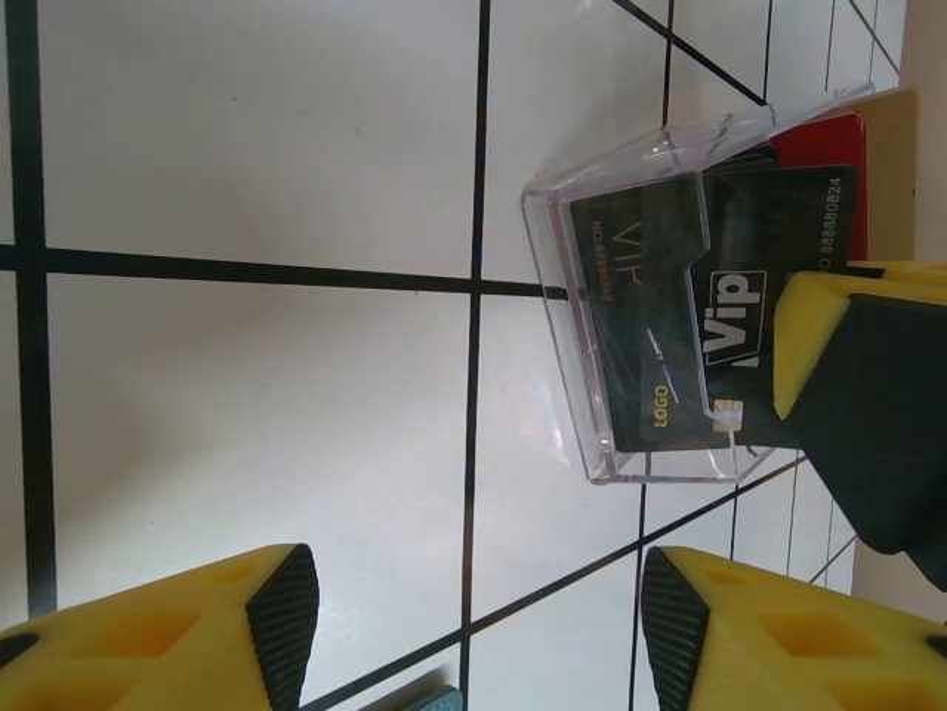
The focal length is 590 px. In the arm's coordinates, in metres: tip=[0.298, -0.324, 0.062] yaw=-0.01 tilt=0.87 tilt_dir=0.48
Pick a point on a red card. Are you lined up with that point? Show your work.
Red card: pixel (830, 141)
Going straight down, the gripper lands at: (306, 497)
Offset right in the picture ≈ 0.147 m
Offset up in the picture ≈ 0.093 m
Picture right, in the arm's axes = (cos(yaw), sin(yaw)) = (cos(-0.01), sin(-0.01)) = (1.000, -0.010)
Picture up, in the arm's axes = (-sin(yaw), cos(yaw)) = (0.010, 1.000)
Move = offset right × picture right + offset up × picture up = 0.147 × (1.000, -0.010) + 0.093 × (0.010, 1.000) = (0.148, 0.092) m
Goal = tip + move = (0.298, -0.324) + (0.148, 0.092) = (0.446, -0.232) m
Length of the move = √(0.148² + 0.092²) = 0.174 m
Lined up (within 0.02 m)? 0.174 ≥ 0.02, so no
